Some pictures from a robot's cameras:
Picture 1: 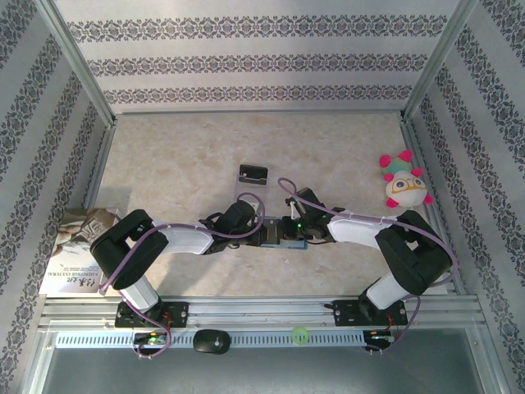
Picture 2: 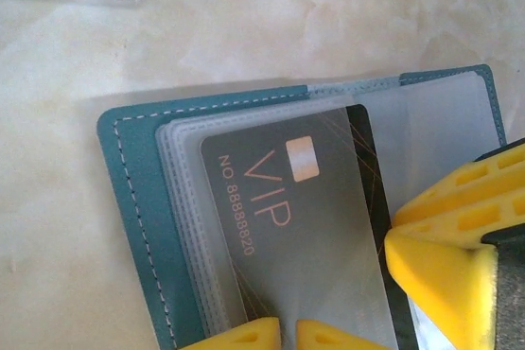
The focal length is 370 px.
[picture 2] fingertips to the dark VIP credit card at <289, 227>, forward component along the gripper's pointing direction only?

around 1.6 cm

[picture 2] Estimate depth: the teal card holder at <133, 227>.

around 8.5 cm

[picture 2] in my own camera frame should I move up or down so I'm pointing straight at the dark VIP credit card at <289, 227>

up

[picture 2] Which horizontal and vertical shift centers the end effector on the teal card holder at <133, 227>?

3.5 cm to the left; 2.9 cm up

